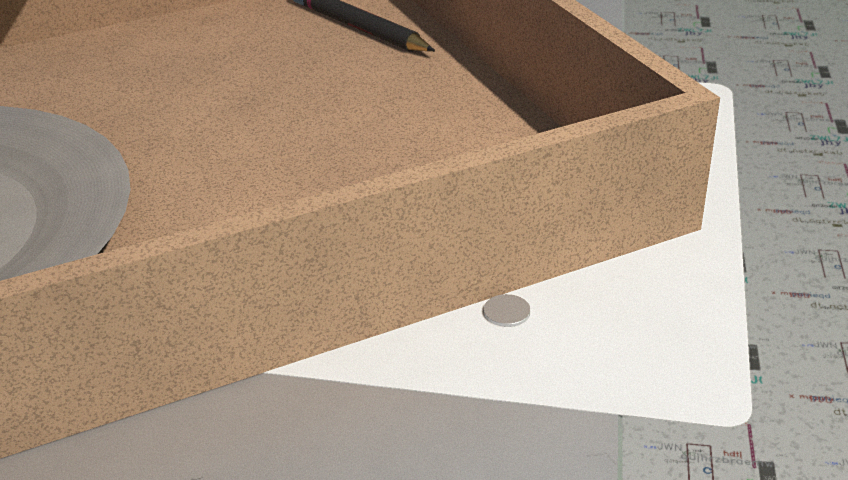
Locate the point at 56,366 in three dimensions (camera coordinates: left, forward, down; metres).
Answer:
(0.143, 0.420, 0.049)

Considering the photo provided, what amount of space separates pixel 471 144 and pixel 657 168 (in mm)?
136

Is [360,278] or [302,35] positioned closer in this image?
[360,278]

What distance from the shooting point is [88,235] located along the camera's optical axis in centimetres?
52.8

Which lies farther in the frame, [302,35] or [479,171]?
[302,35]

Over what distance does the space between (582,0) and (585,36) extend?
0.217 m

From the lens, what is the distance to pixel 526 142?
47.3 cm

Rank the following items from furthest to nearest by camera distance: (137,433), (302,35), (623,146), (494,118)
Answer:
(302,35), (494,118), (623,146), (137,433)

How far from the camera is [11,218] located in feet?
1.833

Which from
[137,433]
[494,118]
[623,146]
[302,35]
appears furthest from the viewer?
[302,35]

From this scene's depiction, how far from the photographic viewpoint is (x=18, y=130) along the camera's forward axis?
0.617 metres

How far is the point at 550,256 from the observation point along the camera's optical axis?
0.507m

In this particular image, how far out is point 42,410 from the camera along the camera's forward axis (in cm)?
42.9

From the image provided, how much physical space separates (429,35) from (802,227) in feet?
4.127

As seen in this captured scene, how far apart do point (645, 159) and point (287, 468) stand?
215 millimetres

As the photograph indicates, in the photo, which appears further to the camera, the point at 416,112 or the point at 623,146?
the point at 416,112

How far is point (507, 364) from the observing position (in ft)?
1.534

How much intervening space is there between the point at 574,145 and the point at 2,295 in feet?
0.798

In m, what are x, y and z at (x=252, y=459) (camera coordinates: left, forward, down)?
(0.068, 0.428, 0.087)

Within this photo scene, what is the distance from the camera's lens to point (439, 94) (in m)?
0.662

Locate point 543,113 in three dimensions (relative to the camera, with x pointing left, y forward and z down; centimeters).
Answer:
(-7.1, 63.9, -7.5)

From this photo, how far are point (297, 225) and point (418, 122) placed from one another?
21.5cm

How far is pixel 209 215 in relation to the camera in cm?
56.3
